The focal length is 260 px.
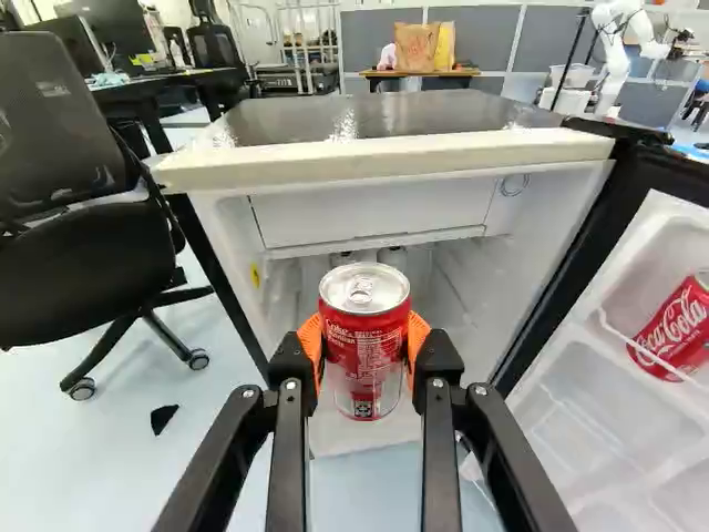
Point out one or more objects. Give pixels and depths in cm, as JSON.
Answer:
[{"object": "fridge", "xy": [376, 155], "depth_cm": 23.1}, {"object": "red drink can", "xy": [363, 311], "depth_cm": 15.3}]

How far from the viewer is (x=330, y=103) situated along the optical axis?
41.3 centimetres

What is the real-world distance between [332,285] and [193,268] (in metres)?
1.53

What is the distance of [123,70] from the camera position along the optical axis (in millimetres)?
1617

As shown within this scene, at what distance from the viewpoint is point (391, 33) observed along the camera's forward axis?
2.44m

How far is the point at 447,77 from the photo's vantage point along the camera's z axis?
244.8cm

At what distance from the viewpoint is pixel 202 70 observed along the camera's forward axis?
178.5cm

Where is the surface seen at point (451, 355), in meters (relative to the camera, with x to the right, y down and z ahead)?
(0.046, 0.041, 0.140)

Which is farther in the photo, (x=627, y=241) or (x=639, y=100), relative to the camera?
(x=639, y=100)

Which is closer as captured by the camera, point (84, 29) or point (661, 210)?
point (661, 210)

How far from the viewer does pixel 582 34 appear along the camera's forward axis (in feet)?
7.07

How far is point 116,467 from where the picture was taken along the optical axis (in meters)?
0.71

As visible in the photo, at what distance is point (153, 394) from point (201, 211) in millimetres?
963

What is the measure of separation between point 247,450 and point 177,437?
916 millimetres

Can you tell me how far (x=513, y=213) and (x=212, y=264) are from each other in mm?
358

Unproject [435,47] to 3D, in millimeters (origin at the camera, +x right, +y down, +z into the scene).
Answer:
(573, -1851, 2083)

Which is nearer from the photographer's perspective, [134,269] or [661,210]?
[661,210]

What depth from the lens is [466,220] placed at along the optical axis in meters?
0.33
